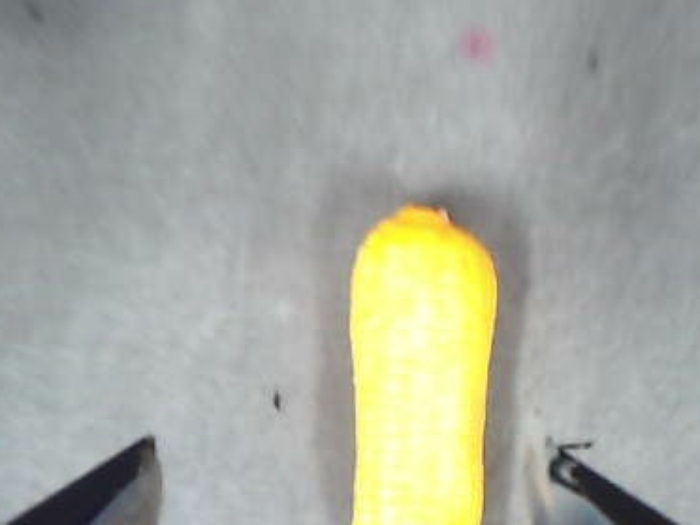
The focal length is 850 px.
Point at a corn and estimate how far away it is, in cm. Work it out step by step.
Position in the image: (422, 433)
Endpoints: (355, 438), (485, 445)
Apparent size = √((485 - 355)² + (445 - 438)²) = 130 px
Actual size ≈ 3.8 cm
Depth = focal length × actual size / apparent size = 850 × 3.8 / 130 = 24.8 cm
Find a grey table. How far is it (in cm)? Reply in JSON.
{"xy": [14, 260], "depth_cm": 30.6}
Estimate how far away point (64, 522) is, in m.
0.099
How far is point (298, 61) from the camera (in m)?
0.286
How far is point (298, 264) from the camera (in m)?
0.284
